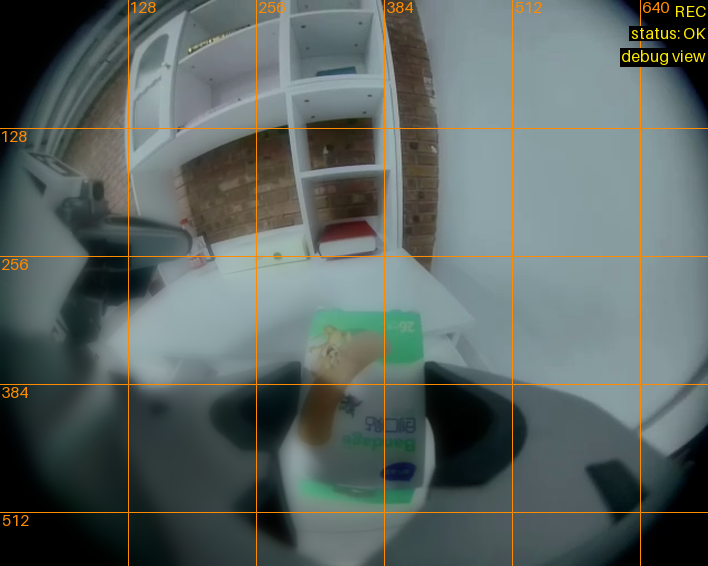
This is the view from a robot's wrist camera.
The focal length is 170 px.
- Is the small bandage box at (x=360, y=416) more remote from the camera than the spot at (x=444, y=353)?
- no
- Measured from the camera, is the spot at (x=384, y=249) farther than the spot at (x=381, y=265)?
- yes
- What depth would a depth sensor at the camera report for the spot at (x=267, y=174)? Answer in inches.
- 24.6 in
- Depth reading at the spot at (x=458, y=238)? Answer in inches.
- 25.9 in
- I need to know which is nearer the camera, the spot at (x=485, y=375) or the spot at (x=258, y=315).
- the spot at (x=485, y=375)
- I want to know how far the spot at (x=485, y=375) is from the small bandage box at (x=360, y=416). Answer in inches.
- 2.4 in
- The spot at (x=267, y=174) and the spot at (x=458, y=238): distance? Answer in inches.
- 35.5 in
